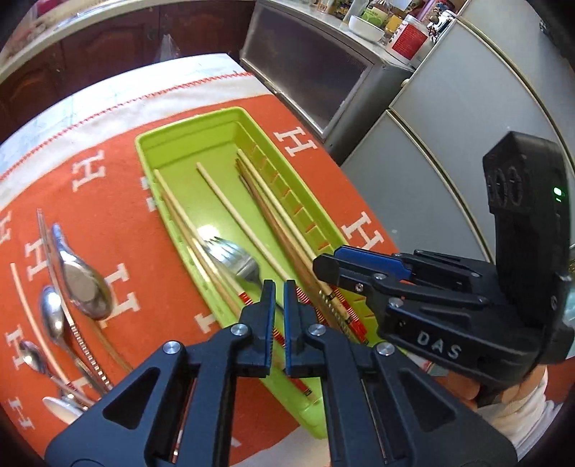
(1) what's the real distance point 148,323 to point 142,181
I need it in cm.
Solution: Best guess: 13.7 cm.
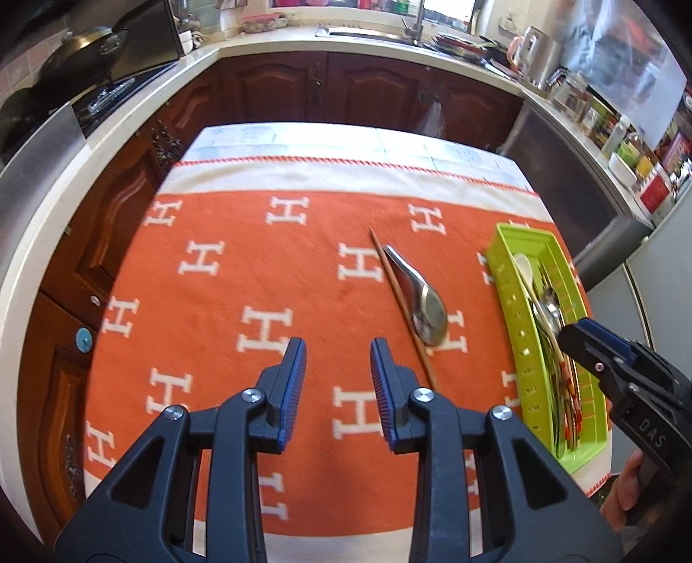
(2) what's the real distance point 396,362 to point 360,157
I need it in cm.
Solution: Best guess: 29.8 cm.
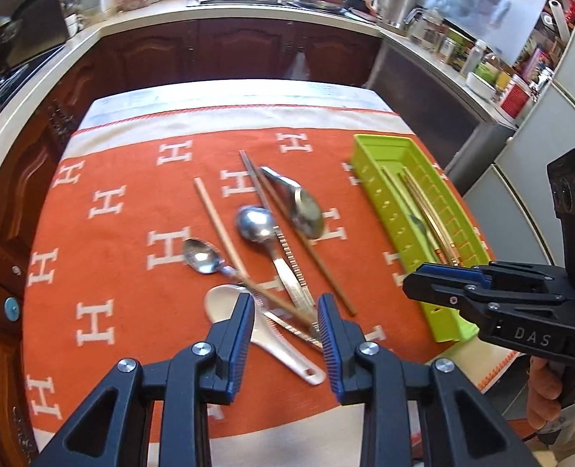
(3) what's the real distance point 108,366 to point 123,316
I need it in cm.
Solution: Best guess: 5.3 cm.
